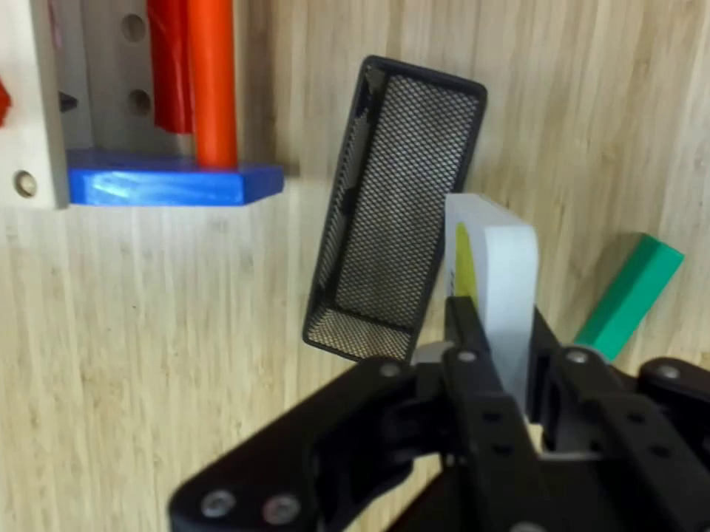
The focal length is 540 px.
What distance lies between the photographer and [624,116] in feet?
0.937

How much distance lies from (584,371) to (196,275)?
298mm

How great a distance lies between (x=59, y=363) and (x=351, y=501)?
37.6 centimetres

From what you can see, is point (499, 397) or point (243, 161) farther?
point (243, 161)

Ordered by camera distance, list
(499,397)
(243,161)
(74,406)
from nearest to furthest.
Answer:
1. (499,397)
2. (243,161)
3. (74,406)

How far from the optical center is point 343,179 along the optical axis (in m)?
0.297

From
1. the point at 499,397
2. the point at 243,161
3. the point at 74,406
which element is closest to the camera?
the point at 499,397

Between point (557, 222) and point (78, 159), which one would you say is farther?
point (557, 222)

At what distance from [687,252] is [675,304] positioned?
0.032 metres

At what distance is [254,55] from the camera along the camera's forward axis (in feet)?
1.061

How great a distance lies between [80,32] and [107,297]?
6.70 inches

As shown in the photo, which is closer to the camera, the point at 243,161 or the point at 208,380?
the point at 243,161

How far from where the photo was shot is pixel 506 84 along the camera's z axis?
0.296 m

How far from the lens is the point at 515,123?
0.300 metres

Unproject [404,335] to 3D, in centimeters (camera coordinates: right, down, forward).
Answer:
(3.2, 4.5, 34.5)

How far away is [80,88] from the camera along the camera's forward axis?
0.342 metres

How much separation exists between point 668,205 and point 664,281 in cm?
4.8

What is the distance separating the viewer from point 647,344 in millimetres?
315

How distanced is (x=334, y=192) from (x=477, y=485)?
0.764ft

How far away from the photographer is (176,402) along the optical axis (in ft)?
1.318

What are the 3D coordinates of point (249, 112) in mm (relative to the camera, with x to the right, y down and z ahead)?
(-63, -92, 333)

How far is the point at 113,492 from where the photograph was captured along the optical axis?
43.7 centimetres

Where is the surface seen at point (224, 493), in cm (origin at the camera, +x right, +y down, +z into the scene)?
(-2.0, 3.6, 8.6)
